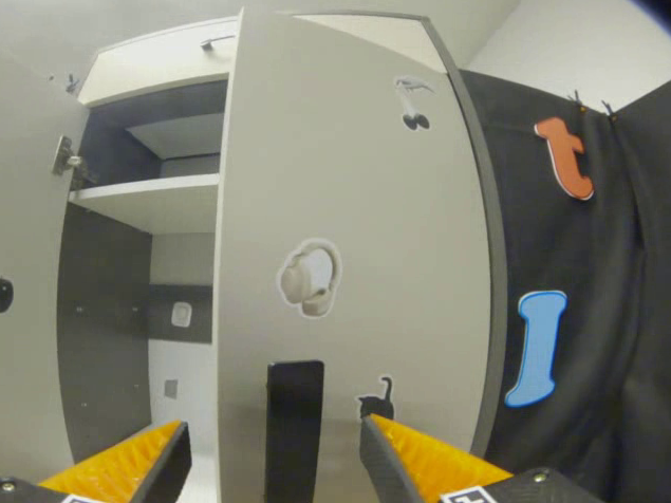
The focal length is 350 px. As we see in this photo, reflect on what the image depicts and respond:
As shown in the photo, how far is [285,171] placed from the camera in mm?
225

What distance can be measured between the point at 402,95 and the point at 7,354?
1.606 ft

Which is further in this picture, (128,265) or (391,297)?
(128,265)

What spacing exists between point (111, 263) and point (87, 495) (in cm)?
48.6

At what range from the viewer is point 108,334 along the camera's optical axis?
1.378ft

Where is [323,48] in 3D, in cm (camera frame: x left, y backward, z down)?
(0.0, -27.2, -22.0)

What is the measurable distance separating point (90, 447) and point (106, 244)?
1.163 ft

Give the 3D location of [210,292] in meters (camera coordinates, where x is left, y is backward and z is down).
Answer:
(0.235, -0.605, 0.086)

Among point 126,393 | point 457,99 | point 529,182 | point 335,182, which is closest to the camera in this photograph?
point 335,182

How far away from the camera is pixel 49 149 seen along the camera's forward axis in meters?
0.276

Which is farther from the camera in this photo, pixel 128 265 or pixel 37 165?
pixel 128 265

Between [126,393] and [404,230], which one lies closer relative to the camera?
[404,230]

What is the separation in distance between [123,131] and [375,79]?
0.423m

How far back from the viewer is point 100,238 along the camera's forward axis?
1.378 ft

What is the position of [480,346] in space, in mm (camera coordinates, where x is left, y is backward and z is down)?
(-145, -300, 99)

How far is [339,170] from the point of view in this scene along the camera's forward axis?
24.9 cm

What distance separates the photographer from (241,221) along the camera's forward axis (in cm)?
20.1

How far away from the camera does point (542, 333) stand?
0.688m

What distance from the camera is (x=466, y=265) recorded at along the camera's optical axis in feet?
0.995

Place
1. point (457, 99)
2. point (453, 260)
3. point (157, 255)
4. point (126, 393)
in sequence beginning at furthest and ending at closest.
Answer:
point (157, 255) → point (126, 393) → point (457, 99) → point (453, 260)

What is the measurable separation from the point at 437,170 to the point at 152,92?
0.373 meters

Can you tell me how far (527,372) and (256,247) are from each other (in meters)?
0.771

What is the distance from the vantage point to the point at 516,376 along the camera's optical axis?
0.675 m
